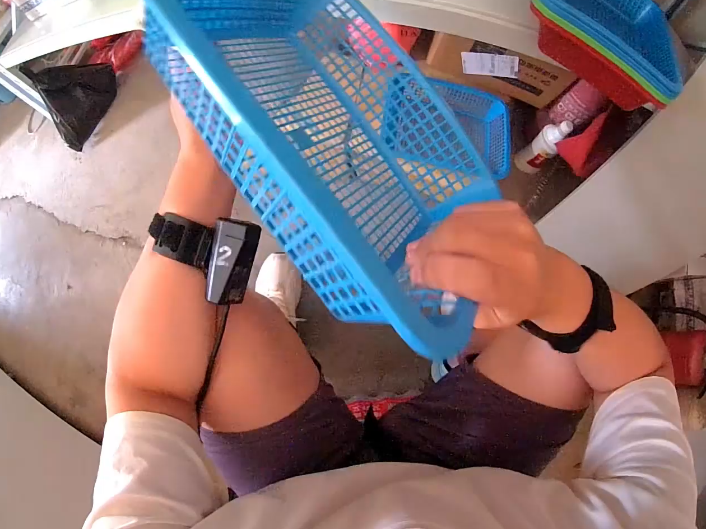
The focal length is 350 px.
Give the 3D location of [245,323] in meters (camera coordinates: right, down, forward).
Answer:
(-0.104, 0.058, 0.321)

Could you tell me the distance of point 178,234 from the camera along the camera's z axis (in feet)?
0.823

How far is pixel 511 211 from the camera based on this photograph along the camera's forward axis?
19.7 centimetres

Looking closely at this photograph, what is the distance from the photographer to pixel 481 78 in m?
0.691

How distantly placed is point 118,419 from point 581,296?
0.390 m

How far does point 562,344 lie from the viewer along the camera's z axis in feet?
0.819

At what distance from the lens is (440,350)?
0.136m

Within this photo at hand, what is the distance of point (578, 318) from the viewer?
0.760 ft

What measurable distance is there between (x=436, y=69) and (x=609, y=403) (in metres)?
0.732

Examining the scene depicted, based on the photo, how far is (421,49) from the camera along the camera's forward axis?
0.664 meters

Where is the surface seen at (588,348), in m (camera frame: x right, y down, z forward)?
(0.247, 0.089, 0.290)

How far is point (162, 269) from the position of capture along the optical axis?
249 mm

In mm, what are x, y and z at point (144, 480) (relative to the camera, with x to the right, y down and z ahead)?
(-146, 160, 178)

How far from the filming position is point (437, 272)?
0.170m
